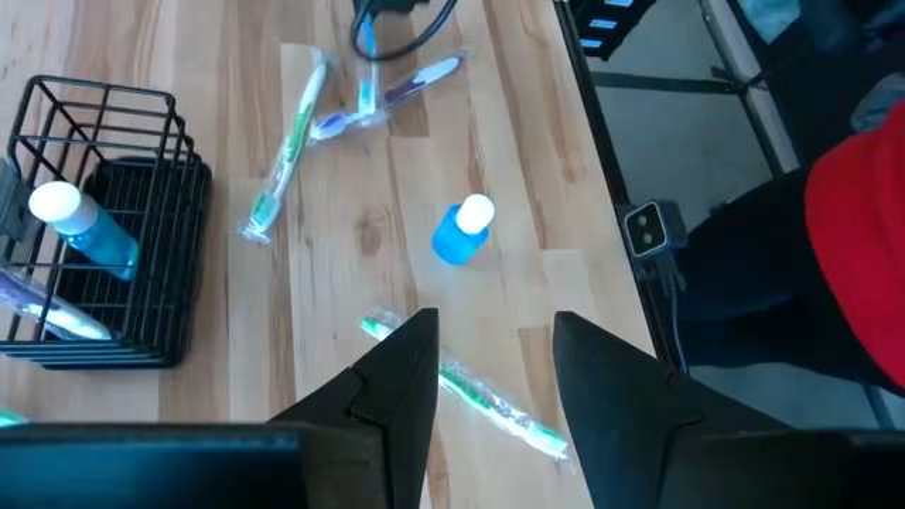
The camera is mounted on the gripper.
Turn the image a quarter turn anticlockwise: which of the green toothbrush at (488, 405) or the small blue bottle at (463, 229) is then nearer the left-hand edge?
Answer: the small blue bottle
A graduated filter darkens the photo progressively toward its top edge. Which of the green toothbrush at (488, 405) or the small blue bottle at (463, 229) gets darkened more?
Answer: the small blue bottle
